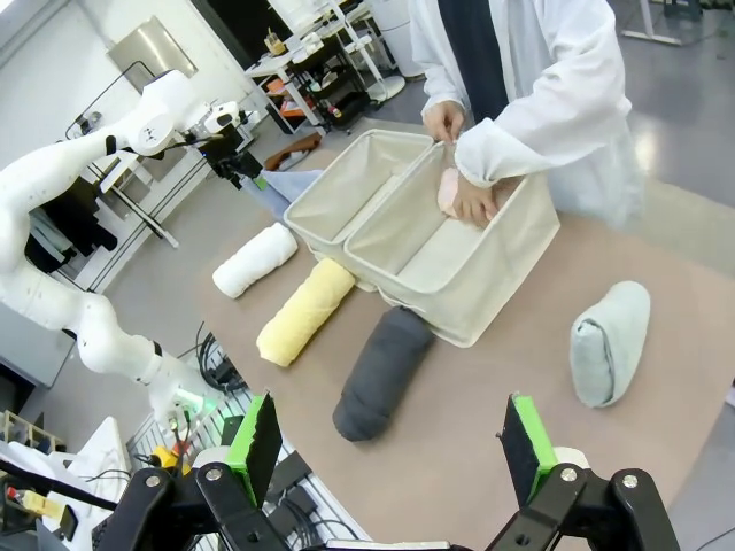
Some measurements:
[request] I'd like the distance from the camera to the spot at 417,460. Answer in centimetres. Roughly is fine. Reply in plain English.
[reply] The spot at 417,460 is at a depth of 54 centimetres.
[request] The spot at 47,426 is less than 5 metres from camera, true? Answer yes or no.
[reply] yes
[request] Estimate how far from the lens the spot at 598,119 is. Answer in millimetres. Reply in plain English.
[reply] Measured from the camera, the spot at 598,119 is 482 millimetres away.
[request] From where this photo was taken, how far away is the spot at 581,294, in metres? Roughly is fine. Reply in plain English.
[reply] Relative to the camera, the spot at 581,294 sits at a depth of 0.56 metres.
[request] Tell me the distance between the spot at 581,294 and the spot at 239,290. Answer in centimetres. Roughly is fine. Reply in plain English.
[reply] Between the spot at 581,294 and the spot at 239,290, the distance is 73 centimetres.
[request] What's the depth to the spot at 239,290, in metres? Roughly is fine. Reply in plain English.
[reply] The spot at 239,290 has a depth from the camera of 0.95 metres.
